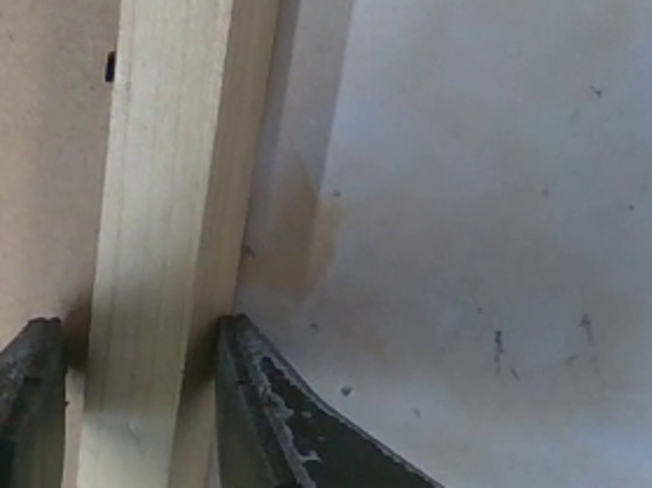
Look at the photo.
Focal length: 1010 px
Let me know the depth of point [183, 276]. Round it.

~14 centimetres

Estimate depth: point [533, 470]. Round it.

~14 centimetres

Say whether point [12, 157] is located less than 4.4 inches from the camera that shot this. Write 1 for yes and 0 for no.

0

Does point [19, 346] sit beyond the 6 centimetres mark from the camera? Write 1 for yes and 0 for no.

1

